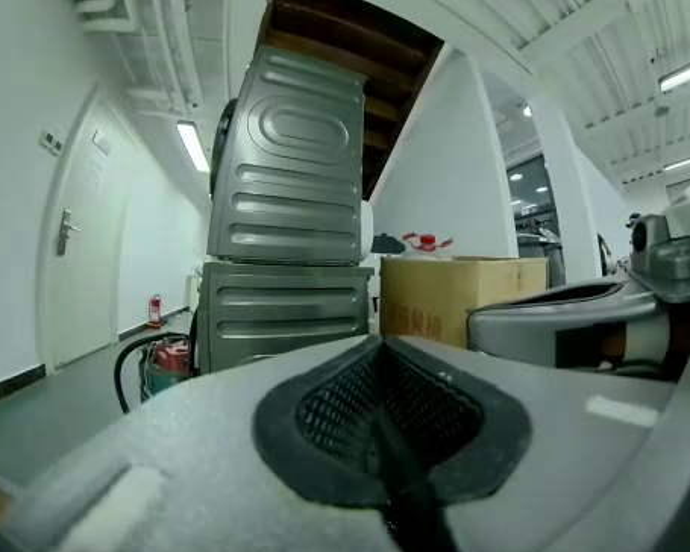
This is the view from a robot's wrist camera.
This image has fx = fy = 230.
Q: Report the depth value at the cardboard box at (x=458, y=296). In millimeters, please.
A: 642 mm
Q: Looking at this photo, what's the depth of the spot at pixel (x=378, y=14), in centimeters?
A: 87.6 cm
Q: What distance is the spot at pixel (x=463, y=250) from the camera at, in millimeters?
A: 1230 mm
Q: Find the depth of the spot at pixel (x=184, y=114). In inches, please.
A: 64.6 in
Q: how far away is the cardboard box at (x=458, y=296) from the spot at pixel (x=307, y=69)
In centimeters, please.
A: 97.8 cm
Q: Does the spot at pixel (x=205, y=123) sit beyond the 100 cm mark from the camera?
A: Yes
